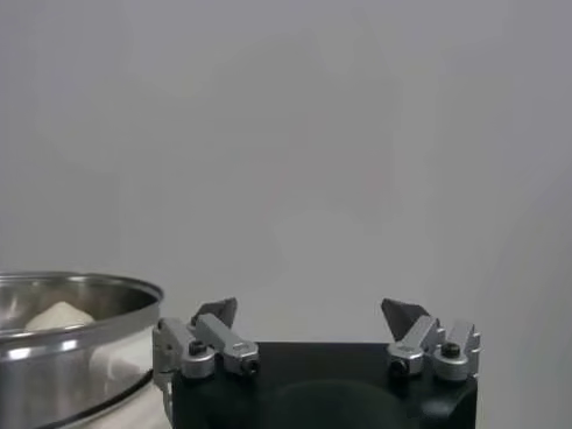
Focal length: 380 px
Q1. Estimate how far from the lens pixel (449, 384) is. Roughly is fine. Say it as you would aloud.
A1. fourteen centimetres

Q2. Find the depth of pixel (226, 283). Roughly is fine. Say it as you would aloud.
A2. sixty-six centimetres

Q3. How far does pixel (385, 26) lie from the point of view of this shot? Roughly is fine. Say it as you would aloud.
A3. fifty-eight centimetres

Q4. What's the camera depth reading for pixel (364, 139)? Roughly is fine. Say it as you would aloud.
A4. fifty-nine centimetres

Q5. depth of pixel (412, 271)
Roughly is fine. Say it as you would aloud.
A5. fifty-seven centimetres

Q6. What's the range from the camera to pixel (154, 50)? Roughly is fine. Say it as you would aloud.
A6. seventy centimetres

